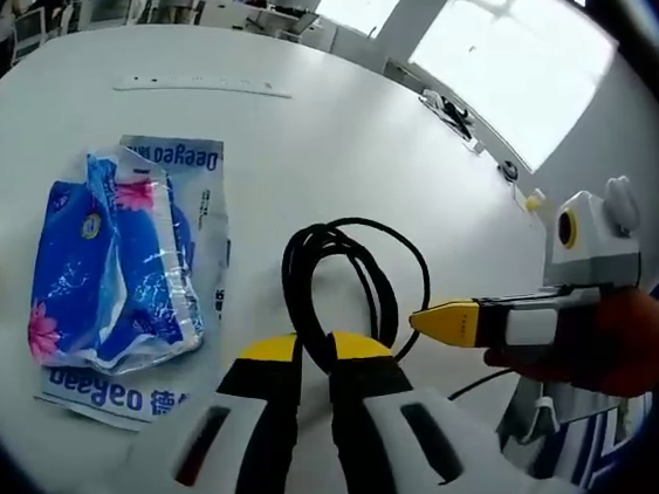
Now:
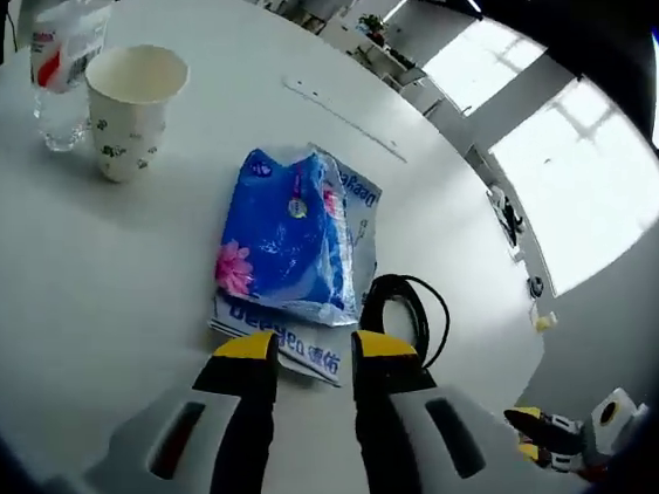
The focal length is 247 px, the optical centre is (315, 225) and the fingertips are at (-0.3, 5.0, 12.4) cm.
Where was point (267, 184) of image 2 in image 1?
[64, 215]
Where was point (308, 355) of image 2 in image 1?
[150, 405]
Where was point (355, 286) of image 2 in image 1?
[198, 287]
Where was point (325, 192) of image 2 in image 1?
[141, 184]
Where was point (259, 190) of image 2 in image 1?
[57, 226]
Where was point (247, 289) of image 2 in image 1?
[56, 348]
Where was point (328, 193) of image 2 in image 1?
[145, 183]
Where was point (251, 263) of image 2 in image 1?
[53, 318]
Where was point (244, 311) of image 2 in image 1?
[63, 374]
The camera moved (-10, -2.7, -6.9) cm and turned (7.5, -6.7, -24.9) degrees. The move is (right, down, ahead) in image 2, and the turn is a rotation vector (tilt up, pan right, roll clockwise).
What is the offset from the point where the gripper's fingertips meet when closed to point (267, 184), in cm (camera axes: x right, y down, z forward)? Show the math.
In image 1: (64, 215)
Lens distortion: too large to triangulate
Estimated depth ≈ 18.8 cm
Right of the camera = (x - centre x) × depth / focal length = (267 - 315) × 18.8 / 247 = -3.7 cm
Down from the camera = (y - centre y) × depth / focal length = (184 - 225) × 18.8 / 247 = -3.1 cm
Offset = (right, down, depth) - fingertips = (-3.7, -3.1, 18.8) - (-0.3, 5.0, 12.4) = (-3.4, -8.1, 6.4) cm
Is that point where the fingertips would close? no
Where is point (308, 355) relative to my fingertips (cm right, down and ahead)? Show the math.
In image 1: (150, 405)
Lens distortion: too large to triangulate
Estimated depth ≈ 14.6 cm
Right of the camera ≈ -0.4 cm
Down from the camera ≈ 8.5 cm
Offset = (right, down, depth) - fingertips = (-0.4, 8.5, 14.6) - (-0.3, 5.0, 12.4) = (-0.1, 3.5, 2.2) cm
Is that point where the fingertips would close? no
